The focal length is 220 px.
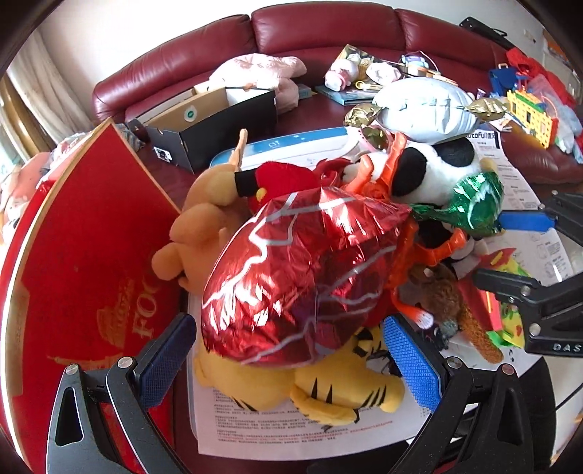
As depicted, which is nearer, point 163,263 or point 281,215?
point 281,215

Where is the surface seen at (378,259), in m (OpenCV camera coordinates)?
(0.041, 0.005, 0.099)

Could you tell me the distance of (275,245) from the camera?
0.08 meters

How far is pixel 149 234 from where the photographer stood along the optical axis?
0.801 feet

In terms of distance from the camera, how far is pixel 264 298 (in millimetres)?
79

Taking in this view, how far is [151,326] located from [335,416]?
229 millimetres

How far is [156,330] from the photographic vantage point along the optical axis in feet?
0.77

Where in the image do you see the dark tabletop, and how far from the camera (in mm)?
(175,175), 492 mm

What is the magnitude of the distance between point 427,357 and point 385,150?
0.23 m

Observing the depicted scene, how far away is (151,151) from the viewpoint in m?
0.64

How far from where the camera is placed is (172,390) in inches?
8.94

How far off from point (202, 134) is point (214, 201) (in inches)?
12.22

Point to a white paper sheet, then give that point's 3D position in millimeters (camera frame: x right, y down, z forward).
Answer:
(292, 430), at (2, 196, 183)

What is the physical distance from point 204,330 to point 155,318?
0.665 ft

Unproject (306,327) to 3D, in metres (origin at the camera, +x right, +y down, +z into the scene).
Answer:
(0.006, 0.032, 0.087)

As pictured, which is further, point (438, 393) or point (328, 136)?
point (328, 136)

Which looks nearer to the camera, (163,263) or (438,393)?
(438,393)

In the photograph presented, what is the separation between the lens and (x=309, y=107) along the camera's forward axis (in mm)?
622

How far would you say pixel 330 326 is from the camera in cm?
10.3
